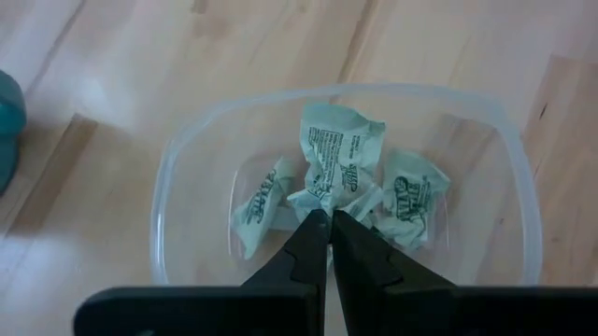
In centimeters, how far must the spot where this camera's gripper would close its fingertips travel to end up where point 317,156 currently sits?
2.5

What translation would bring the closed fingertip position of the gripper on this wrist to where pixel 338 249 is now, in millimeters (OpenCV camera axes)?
(1, 4, -20)

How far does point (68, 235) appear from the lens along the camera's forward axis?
185 millimetres

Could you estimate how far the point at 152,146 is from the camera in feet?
0.617

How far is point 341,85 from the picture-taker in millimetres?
174

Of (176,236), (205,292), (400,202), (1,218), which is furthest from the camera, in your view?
(1,218)

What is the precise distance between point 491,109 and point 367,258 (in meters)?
0.131

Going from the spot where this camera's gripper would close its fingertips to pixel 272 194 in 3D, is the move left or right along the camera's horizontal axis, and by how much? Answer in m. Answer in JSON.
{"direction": "left", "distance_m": 0.025}

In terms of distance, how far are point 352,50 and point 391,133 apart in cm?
5.6

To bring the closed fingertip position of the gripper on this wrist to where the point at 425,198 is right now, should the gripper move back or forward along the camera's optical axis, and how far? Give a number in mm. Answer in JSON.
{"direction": "forward", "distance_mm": 35}

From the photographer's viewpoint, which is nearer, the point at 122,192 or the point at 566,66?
the point at 566,66

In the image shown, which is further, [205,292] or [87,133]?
[87,133]

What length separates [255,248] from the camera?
153mm

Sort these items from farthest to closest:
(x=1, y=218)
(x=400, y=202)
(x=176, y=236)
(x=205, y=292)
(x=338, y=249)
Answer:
(x=1, y=218) → (x=176, y=236) → (x=400, y=202) → (x=338, y=249) → (x=205, y=292)

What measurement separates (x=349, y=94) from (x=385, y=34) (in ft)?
0.142

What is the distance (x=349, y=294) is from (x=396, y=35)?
0.502 ft

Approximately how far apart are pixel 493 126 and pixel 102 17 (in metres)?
0.270

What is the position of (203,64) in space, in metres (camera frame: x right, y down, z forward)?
(-0.064, -0.069, 0.195)

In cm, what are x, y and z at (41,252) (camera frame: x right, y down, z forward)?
(-16.1, 5.1, 18.5)

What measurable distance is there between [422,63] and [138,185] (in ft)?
0.596

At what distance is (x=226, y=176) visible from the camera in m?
0.174

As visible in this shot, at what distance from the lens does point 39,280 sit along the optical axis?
181 mm

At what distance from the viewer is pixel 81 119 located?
20.2 cm

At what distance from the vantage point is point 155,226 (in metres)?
0.175

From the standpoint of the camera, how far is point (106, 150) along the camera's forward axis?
0.634 feet

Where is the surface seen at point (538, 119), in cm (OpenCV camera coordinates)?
(12.0, -2.6, 15.1)

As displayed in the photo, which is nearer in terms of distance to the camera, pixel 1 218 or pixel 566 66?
pixel 566 66
